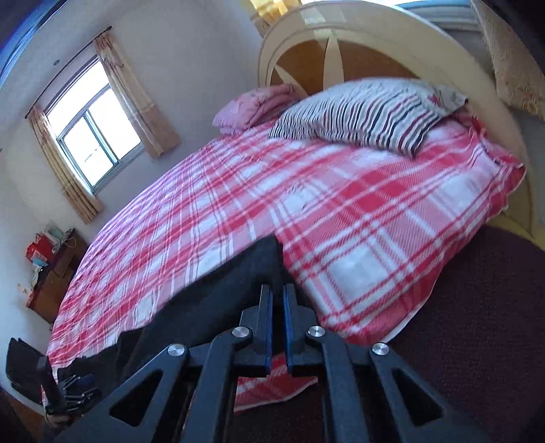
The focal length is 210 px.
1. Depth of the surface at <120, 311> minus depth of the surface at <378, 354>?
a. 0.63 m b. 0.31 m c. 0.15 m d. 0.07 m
b
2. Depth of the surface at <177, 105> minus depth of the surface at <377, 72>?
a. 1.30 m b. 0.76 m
a
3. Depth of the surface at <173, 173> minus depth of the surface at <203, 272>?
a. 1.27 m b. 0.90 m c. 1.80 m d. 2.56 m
b
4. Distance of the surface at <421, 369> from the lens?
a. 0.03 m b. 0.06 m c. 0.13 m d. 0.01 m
c
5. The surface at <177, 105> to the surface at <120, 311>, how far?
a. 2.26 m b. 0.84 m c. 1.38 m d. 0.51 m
a
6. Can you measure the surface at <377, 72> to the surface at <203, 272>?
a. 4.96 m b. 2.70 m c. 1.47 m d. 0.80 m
d
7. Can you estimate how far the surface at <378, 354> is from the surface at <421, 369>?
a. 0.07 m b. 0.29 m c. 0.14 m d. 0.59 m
c
